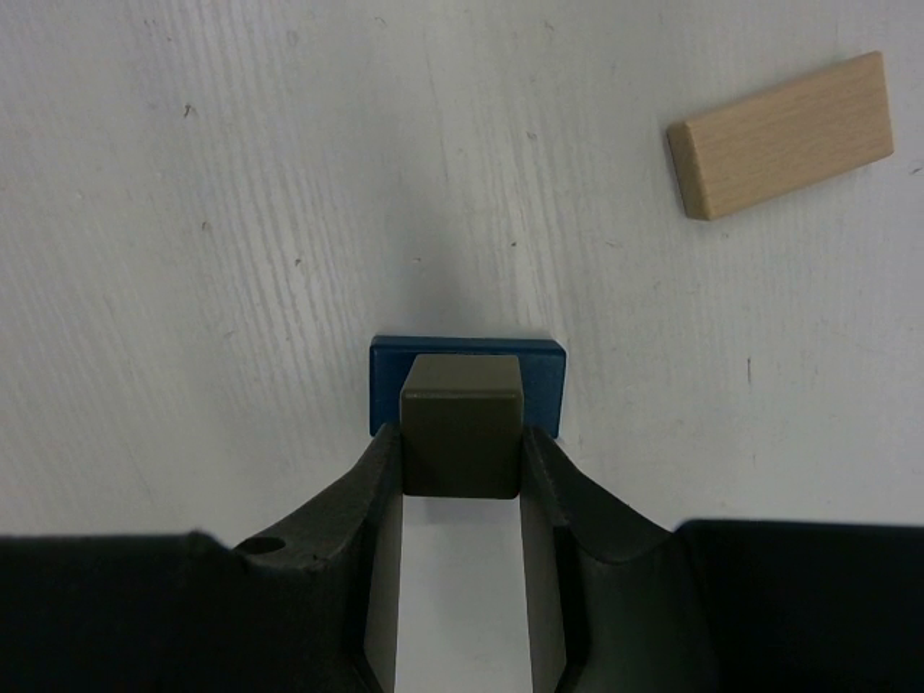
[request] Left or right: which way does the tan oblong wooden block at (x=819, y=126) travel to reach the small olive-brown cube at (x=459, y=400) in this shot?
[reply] left
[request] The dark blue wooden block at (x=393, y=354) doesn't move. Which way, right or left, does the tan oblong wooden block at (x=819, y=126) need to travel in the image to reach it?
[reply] left
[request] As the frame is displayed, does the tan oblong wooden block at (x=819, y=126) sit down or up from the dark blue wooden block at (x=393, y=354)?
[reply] up
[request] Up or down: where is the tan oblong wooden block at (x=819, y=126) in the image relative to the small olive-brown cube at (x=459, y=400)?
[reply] up
